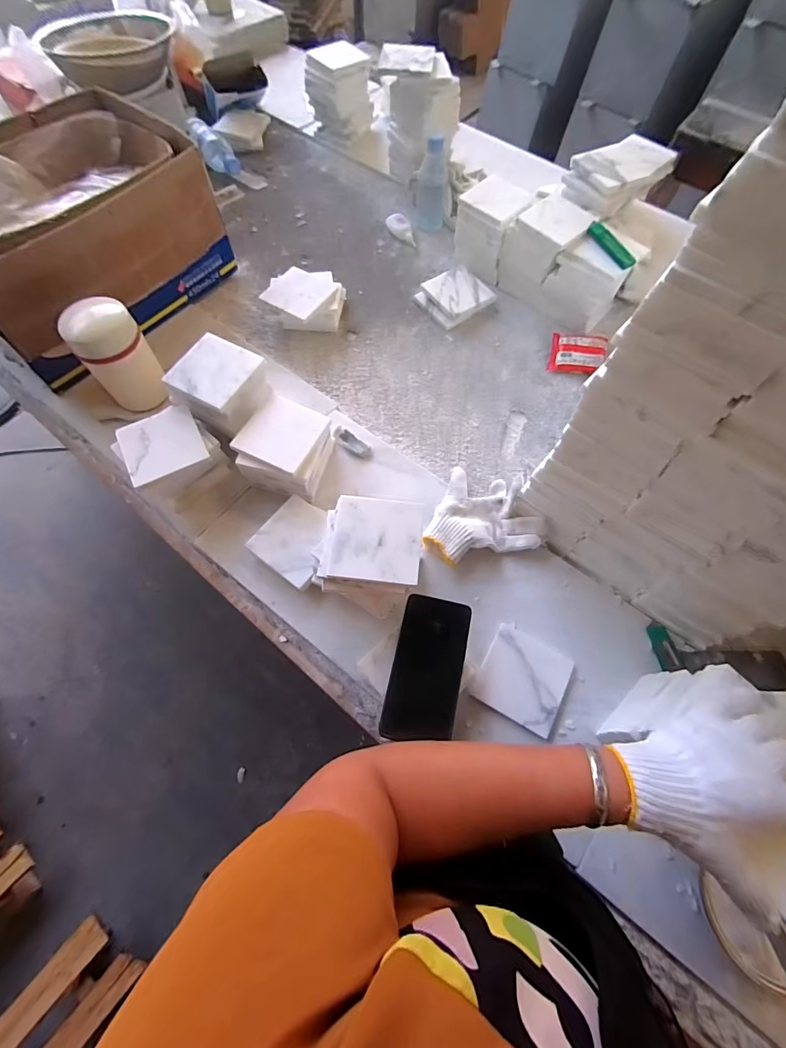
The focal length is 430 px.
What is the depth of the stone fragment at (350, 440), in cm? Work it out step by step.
Edge pixels: (334, 429), (370, 458)
Physical size ≈ 7.3 cm
Apparent size = √((370 - 334)² + (458 - 429)²) = 46 px
Distance = focal length × physical size / apparent size = 430 × 7.3 / 46 = 68.2 cm
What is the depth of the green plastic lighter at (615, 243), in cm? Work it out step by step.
Edge pixels: (591, 223), (632, 267)
Physical size ≈ 9.9 cm
Apparent size = √((632 - 591)² + (267 - 223)²) = 60 px
Distance = focal length × physical size / apparent size = 430 × 9.9 / 60 = 71.0 cm
